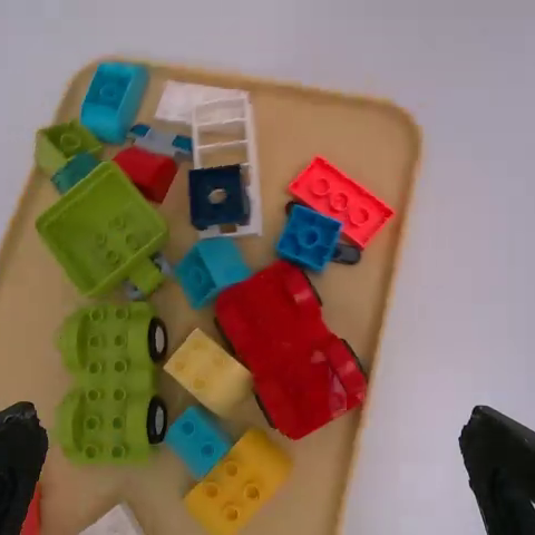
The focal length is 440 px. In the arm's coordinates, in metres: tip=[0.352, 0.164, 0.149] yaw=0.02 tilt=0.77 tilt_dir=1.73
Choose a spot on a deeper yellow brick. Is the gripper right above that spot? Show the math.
Deeper yellow brick: pixel (239, 485)
Spot straight below the gripper: (288, 415)
Gap right in the picture ≈ -0.029 m
Gap up in the picture ≈ -0.038 m
Picture right, in the arm's axes = (cos(yaw), sin(yaw)) = (cos(0.02), sin(0.02)) = (1.000, 0.020)
Picture up, in the arm's axes = (-sin(yaw), cos(yaw)) = (-0.020, 1.000)
Move = gap right × picture right + gap up × picture up = -0.029 × (1.000, 0.020) + (-0.038) × (-0.020, 1.000) = (-0.028, -0.039) m
Goal = tip + move = (0.352, 0.164) + (-0.028, -0.039) = (0.324, 0.125) m
Distance to move = √((-0.028)² + (-0.039)²) = 0.048 m
Lined up (within 0.02 m)? 0.048 ≥ 0.02, so no
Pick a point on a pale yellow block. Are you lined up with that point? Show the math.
Pale yellow block: pixel (208, 372)
Spot straight below the gripper: (288, 415)
Gap right in the picture ≈ -0.046 m
Gap up in the picture ≈ 0.023 m
Picture right, in the arm's axes = (cos(yaw), sin(yaw)) = (cos(0.02), sin(0.02)) = (1.000, 0.020)
Picture up, in the arm's axes = (-sin(yaw), cos(yaw)) = (-0.020, 1.000)
Move = gap right × picture right + gap up × picture up = -0.046 × (1.000, 0.020) + 0.023 × (-0.020, 1.000) = (-0.046, 0.022) m
Goal = tip + move = (0.352, 0.164) + (-0.046, 0.022) = (0.306, 0.186) m
Distance to move = √((-0.046)² + 0.022²) = 0.051 m
Lined up (within 0.02 m)? 0.051 ≥ 0.02, so no
